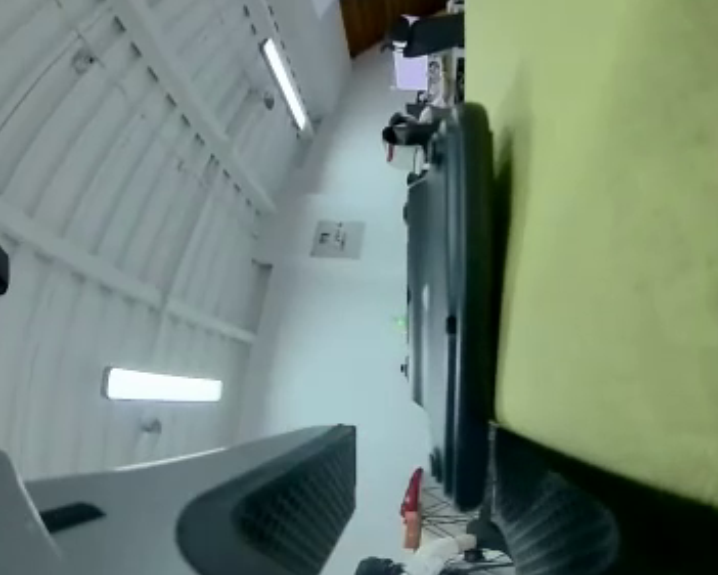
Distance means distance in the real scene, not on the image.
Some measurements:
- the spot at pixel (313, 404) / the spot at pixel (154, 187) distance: 244.7 centimeters
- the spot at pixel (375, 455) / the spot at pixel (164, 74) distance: 374.5 centimeters
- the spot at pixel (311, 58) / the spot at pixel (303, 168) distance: 150.3 centimeters
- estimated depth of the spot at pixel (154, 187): 226.3 centimeters
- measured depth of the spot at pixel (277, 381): 329.8 centimeters
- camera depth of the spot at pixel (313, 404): 313.5 centimeters
